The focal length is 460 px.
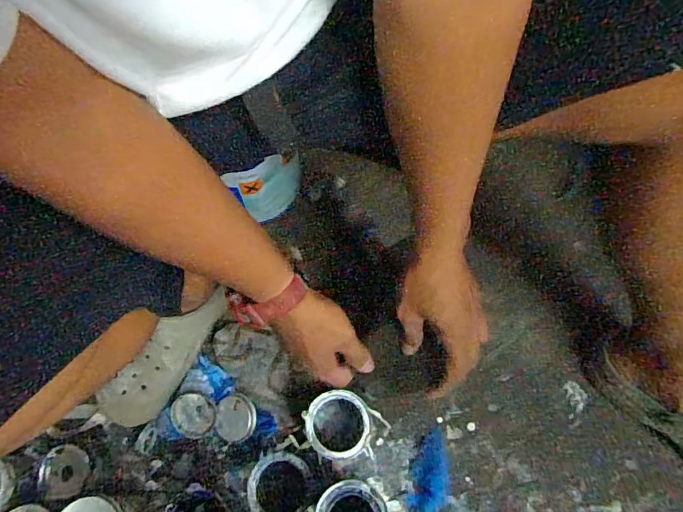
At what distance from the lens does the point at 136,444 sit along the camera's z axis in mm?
593

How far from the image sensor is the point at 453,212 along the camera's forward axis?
15.51 inches

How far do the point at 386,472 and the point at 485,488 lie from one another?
0.412ft

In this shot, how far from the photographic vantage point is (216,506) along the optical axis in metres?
0.57

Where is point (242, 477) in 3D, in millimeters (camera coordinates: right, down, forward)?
(-126, 280, 575)

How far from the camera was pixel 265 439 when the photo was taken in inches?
22.64

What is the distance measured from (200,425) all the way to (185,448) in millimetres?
36

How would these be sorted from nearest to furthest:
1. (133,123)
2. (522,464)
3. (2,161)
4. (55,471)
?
(2,161), (133,123), (55,471), (522,464)

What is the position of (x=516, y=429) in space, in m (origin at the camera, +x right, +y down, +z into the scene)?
(0.230, 0.230, 0.616)

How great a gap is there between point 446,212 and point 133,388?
466mm

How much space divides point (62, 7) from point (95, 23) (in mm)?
20

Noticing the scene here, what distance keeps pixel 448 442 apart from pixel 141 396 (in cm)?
41.2

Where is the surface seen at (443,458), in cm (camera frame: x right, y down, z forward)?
(13.2, 26.6, 60.7)

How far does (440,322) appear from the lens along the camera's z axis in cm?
45.5

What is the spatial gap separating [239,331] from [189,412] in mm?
122

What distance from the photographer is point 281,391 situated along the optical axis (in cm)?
61.7

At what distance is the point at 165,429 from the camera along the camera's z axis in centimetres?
60.1

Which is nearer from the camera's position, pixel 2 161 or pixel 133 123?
pixel 2 161

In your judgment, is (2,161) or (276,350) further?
(276,350)

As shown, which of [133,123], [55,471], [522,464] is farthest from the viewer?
[522,464]

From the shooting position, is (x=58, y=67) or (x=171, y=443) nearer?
(x=58, y=67)

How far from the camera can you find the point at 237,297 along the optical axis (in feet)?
1.37

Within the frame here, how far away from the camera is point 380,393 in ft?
2.08
